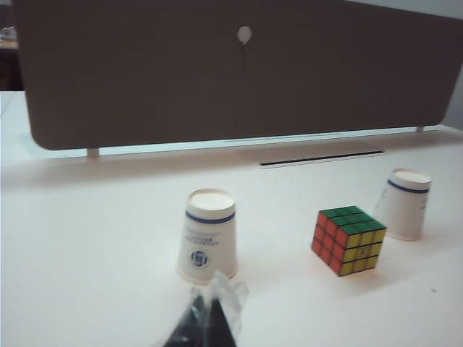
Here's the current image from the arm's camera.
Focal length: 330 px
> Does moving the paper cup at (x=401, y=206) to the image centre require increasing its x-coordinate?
no
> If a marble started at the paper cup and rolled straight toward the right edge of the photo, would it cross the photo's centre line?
no
